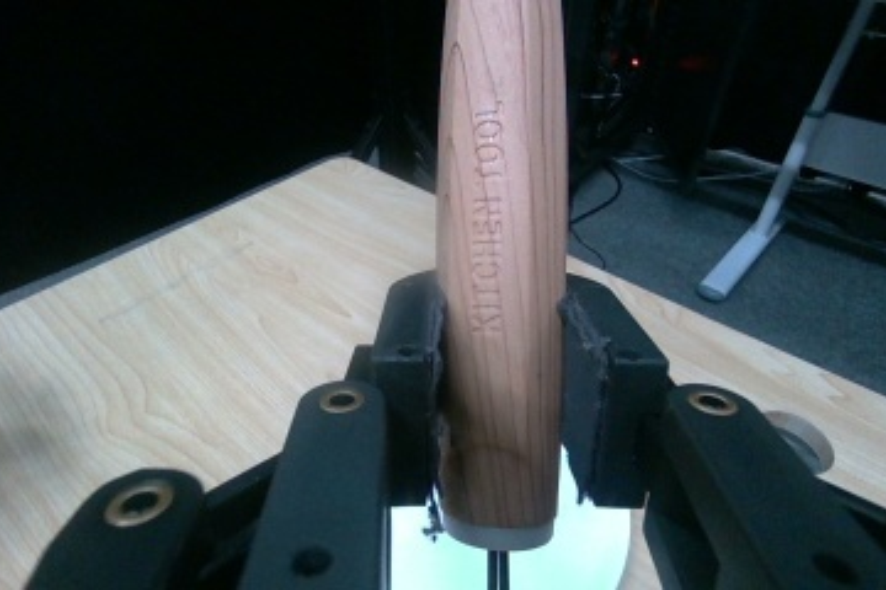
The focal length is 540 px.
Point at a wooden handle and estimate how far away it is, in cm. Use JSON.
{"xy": [503, 104], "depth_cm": 8.7}
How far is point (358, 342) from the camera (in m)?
0.43
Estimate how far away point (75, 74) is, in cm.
100.6
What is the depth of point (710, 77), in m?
1.54
